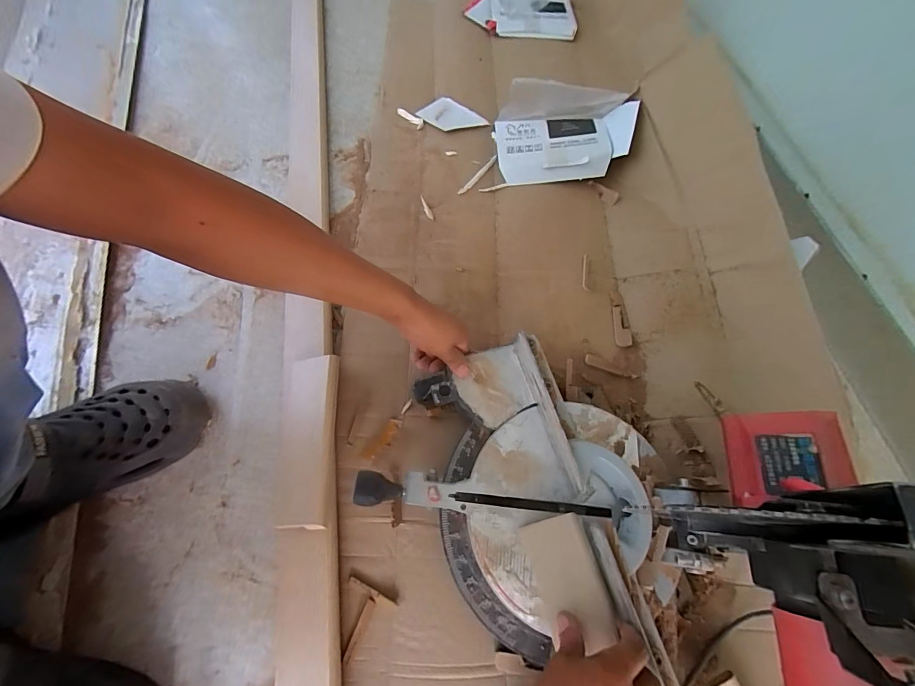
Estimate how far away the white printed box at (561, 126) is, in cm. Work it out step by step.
Edge pixels: (495, 143), (617, 143)
True size: about 22.5 cm
Size in pixels = 617 - 495 = 122 px
Focal length: about 390 px
Distance = focal length * true size / size in pixels = 390 * 22.5 / 122 = 71.9 cm
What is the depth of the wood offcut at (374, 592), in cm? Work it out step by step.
Edge pixels: (349, 578), (396, 607)
True size: about 6.7 cm
Size in pixels = sqrt((396 - 349)^2 + (607 - 578)^2) = 55 px
Distance = focal length * true size / size in pixels = 390 * 6.7 / 55 = 47.5 cm
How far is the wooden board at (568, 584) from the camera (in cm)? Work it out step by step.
Edge pixels: (548, 518), (593, 653)
True size: about 15.3 cm
Size in pixels = sqrt((593 - 548)^2 + (653 - 518)^2) = 142 px
Distance = focal length * true size / size in pixels = 390 * 15.3 / 142 = 42.0 cm
